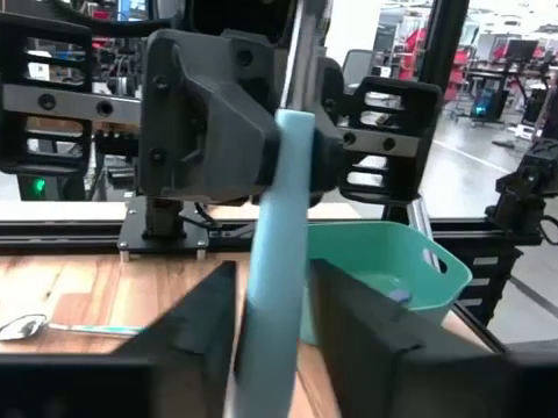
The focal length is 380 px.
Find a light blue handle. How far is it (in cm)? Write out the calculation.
Position in the image: (267, 344)
Edges: (251, 262), (305, 268)
Size in the image = sqrt((305 - 251)^2 + (268 - 262)^2) = 54 px
Physical size: about 1.2 cm
Distance from the camera = focal length * physical size / size in the image = 380 * 1.2 / 54 = 8.4 cm
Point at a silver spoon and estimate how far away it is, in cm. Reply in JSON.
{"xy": [24, 326], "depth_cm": 39.6}
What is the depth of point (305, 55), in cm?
8.6
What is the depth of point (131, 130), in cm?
15.1
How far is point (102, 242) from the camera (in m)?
0.53
